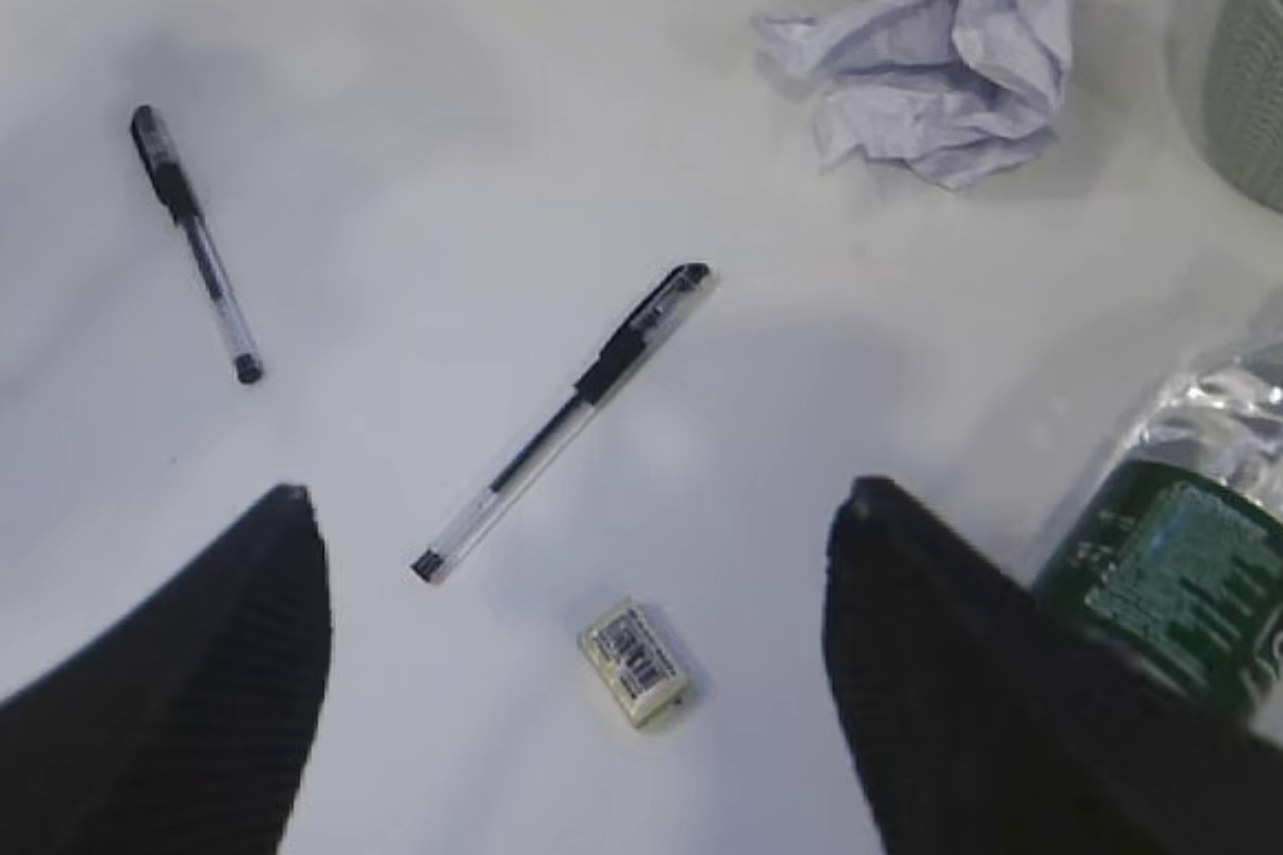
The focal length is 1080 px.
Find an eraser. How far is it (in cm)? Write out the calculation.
Position in the image: (632, 661)
Opposite edges: (608, 615), (670, 709)
Size in pixels = sqrt((670 - 608)**2 + (709 - 615)**2) = 113 px
True size ~ 3.3 cm
Distance from the camera = focal length * true size / size in pixels = 1080 * 3.3 / 113 = 31.5 cm
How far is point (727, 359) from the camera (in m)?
0.393
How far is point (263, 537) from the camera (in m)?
0.101
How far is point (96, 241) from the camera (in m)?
0.464
